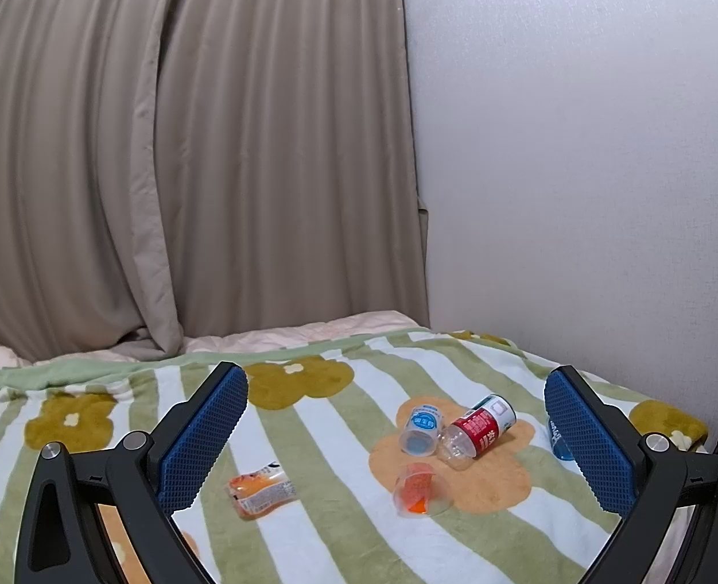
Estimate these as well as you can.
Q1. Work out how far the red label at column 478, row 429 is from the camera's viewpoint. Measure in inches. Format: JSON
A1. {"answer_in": 18.5}

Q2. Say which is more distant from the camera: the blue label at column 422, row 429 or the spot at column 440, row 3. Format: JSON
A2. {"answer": "spot at column 440, row 3"}

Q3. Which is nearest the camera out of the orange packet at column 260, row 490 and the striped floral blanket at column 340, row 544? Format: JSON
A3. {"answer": "striped floral blanket"}

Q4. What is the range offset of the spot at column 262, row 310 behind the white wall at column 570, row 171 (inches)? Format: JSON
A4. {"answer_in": 17.3}

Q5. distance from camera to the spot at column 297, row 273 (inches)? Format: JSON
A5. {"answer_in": 45.7}

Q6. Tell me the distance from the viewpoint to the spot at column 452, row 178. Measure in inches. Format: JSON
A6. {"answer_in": 42.2}

